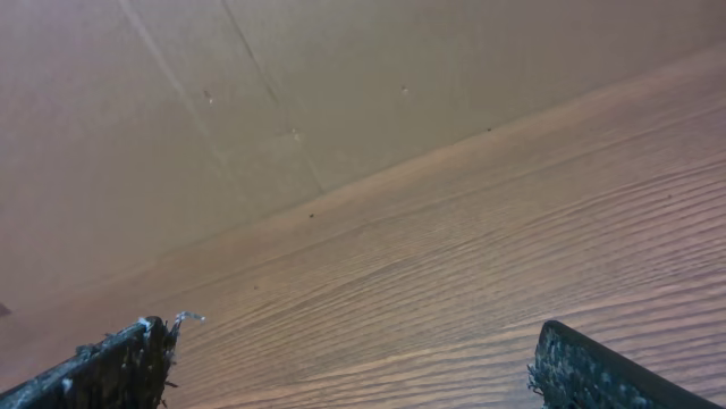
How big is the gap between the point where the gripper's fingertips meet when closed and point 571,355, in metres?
0.049

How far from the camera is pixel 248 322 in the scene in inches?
16.93

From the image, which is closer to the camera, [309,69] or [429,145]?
[309,69]

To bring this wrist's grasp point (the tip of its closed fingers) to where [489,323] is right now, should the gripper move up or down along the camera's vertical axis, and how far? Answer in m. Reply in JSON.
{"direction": "down", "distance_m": 0.061}

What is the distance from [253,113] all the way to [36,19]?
34.2cm

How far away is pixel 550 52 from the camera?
535 millimetres

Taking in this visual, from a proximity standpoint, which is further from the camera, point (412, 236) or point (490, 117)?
point (490, 117)

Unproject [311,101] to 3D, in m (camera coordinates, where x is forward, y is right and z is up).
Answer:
(0.589, -0.077, 0.161)

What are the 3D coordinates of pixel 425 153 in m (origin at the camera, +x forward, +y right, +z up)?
(0.611, 0.110, 0.081)

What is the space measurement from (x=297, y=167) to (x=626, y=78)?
52.5cm

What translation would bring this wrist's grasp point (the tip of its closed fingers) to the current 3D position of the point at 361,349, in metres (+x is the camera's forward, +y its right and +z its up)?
(0.229, 0.002, -0.094)

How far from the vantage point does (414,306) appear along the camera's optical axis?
34.1cm

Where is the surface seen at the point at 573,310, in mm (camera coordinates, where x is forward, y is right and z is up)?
(269, 158, -80)

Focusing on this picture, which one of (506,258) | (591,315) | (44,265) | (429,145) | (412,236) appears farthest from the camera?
(44,265)

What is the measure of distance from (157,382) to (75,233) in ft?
2.718

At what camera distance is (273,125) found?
61.0 centimetres

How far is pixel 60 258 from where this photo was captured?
30.09 inches

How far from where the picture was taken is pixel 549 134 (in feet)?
1.620

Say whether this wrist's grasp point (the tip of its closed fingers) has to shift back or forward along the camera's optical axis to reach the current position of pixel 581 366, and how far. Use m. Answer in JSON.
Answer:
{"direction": "back", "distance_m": 0.019}

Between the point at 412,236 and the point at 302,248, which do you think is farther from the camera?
the point at 302,248

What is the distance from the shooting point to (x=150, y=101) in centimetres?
60.1

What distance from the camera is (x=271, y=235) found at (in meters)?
0.604

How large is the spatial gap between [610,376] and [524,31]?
0.567 m

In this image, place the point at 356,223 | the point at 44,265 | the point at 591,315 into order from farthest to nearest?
the point at 44,265 > the point at 356,223 > the point at 591,315

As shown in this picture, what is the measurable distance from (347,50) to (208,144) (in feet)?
0.938

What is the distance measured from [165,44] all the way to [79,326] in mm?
494

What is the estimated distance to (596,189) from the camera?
1.207 feet
